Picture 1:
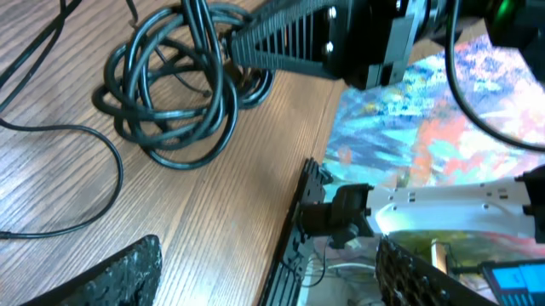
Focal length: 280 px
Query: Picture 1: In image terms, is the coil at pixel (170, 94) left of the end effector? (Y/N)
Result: Y.
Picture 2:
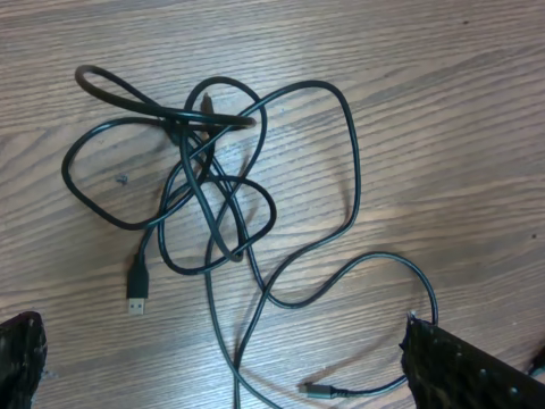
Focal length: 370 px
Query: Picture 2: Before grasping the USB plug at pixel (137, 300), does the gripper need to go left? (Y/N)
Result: Y.
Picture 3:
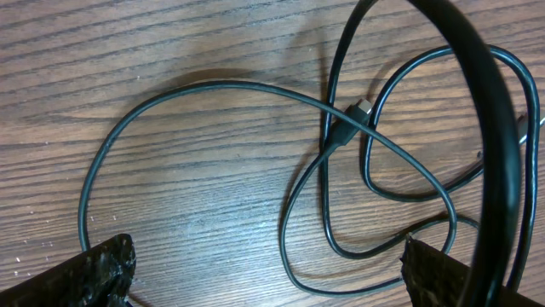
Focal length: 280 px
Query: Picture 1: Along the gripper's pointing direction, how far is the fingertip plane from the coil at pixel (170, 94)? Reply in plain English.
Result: The forward offset of the coil at pixel (170, 94) from the gripper's fingertips along the gripper's axis is 33.8 centimetres.
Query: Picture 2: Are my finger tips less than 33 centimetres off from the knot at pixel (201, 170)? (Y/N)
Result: Y.
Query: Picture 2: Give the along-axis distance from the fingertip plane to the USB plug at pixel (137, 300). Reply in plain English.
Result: Counting only the direction the gripper points, the USB plug at pixel (137, 300) is ahead of the jaw tips by 17.2 centimetres.
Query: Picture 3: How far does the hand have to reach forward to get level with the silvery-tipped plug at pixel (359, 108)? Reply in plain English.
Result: Measured along the approach axis, the fingertips are short of the silvery-tipped plug at pixel (359, 108) by 9.1 centimetres.
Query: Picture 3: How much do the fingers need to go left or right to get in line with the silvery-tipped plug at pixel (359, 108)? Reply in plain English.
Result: The side-to-side move that centers the gripper on the silvery-tipped plug at pixel (359, 108) is 5.3 centimetres to the right.
